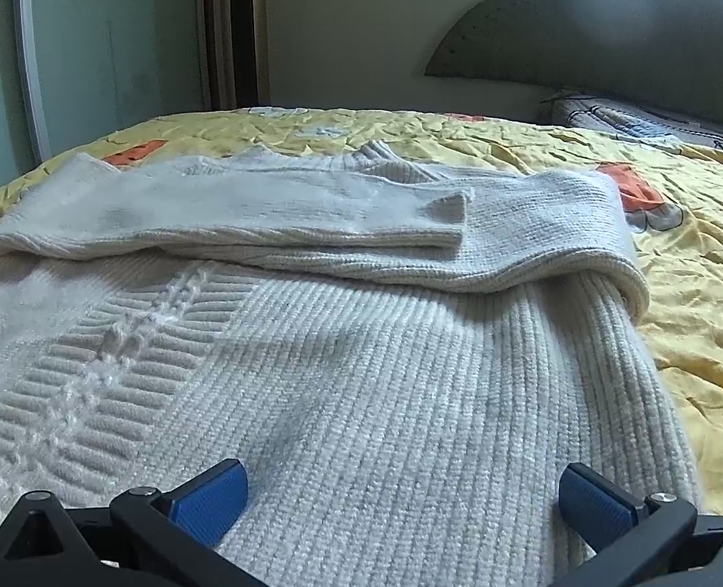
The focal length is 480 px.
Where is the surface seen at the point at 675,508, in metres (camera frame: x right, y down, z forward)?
(0.060, 0.040, 0.072)

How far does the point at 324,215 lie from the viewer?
0.291 m

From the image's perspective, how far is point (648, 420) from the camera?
143mm

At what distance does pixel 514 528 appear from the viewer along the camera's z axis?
12.3 centimetres

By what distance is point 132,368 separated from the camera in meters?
0.196

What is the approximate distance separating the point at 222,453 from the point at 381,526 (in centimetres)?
6.1

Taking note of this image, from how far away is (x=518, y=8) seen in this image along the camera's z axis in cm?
121.9

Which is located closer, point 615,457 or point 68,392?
point 615,457

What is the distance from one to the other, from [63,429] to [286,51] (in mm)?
1467

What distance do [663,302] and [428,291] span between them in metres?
0.140

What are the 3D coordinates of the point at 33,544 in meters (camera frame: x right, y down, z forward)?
(-0.064, 0.044, 0.067)

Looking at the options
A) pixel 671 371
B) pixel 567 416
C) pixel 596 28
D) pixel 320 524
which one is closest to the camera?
pixel 320 524

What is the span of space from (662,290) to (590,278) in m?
0.077

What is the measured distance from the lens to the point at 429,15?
128.5cm

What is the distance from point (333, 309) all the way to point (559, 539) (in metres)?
0.141

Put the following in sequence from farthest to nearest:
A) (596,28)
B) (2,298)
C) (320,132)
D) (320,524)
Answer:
(596,28) → (320,132) → (2,298) → (320,524)

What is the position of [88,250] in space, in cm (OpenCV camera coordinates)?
(-17.8, -3.3, 28.1)

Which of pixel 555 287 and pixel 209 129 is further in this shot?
pixel 209 129

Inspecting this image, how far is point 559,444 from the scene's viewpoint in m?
0.147

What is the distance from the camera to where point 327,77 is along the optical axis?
141.4 centimetres

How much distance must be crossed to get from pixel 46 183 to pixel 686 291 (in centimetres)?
51.1

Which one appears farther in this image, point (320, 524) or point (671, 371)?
point (671, 371)

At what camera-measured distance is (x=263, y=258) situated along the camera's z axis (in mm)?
261
